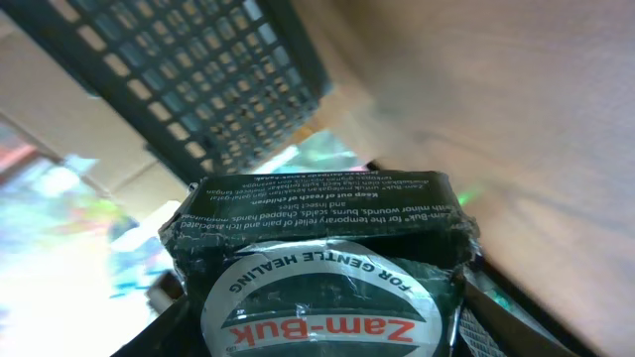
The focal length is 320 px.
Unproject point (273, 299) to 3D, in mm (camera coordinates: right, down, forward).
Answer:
(-10, 29, 77)

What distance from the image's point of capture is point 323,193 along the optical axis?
0.084 metres

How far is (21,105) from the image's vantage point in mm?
733

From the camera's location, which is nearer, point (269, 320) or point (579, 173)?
point (269, 320)

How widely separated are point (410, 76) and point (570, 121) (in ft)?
0.457

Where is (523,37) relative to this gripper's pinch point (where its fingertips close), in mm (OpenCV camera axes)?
(100, -102, 58)

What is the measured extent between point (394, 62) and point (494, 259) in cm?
26.2

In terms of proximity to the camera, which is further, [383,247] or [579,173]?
[579,173]

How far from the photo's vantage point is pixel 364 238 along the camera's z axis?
71mm

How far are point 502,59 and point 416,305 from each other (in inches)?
6.14

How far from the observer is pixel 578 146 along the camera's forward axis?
0.164 metres

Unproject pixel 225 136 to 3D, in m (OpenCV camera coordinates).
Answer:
(-0.133, -0.061, 0.480)

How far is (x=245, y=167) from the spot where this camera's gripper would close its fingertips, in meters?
0.439

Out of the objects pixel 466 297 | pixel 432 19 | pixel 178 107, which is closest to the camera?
pixel 466 297

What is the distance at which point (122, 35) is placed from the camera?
14.77 inches

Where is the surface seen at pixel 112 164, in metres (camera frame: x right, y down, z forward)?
(-0.535, -0.034, 0.846)

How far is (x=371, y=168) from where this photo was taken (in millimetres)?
642

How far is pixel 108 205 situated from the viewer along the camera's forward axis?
89.0 centimetres

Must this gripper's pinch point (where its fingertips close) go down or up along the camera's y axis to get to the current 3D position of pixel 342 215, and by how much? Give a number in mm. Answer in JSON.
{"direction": "up", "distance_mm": 26}

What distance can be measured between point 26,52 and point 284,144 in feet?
2.066

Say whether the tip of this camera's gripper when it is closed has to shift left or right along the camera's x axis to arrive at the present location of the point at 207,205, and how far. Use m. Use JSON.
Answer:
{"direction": "left", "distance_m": 0.027}

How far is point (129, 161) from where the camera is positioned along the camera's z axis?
0.854 metres

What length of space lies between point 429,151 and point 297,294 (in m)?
0.304

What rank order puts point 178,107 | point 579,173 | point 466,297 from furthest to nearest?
point 178,107, point 579,173, point 466,297

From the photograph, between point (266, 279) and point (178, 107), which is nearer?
point (266, 279)

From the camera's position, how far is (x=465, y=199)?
1.121ft

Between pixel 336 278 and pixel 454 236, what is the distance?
28 mm
